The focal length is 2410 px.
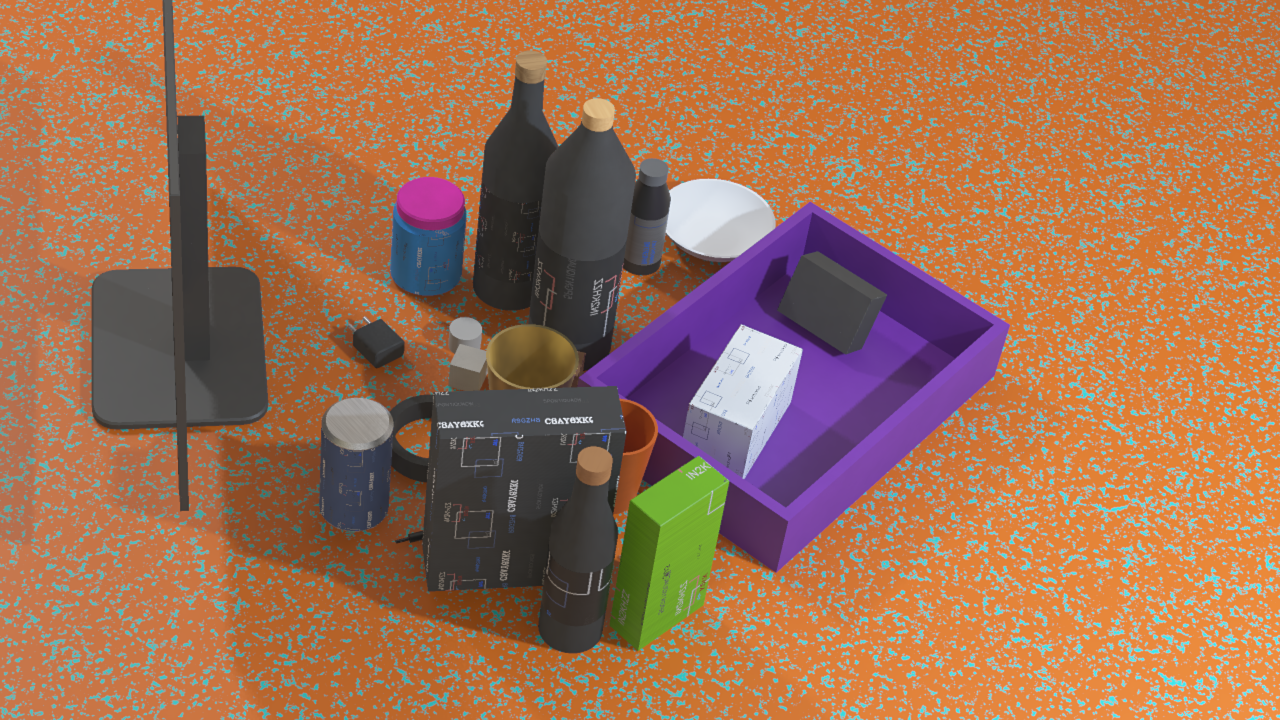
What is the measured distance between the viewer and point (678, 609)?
222.6cm

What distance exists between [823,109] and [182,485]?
1.011 meters

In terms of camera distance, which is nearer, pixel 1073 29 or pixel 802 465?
pixel 802 465

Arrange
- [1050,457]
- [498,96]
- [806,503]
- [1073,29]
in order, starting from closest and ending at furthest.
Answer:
[806,503]
[1050,457]
[498,96]
[1073,29]

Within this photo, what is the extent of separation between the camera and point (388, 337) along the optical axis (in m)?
2.434

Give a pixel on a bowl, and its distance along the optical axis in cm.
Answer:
(717, 219), 264.8 cm

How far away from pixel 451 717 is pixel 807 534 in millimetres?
401

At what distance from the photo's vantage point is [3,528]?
2.235 meters

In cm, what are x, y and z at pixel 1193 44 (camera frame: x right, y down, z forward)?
(68.6, -39.1, 298.7)

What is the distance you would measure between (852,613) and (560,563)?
0.316m

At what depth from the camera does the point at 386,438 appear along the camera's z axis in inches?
86.90

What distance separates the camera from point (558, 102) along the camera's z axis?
276.7 cm

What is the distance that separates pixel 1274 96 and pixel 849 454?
931 mm

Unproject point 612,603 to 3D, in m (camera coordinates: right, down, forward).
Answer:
(-0.026, 0.228, 2.253)

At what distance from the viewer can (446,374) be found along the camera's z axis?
8.003 ft

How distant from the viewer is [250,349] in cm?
241.9

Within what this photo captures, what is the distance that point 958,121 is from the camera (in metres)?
2.825

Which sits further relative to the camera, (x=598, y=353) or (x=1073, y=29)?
(x=1073, y=29)
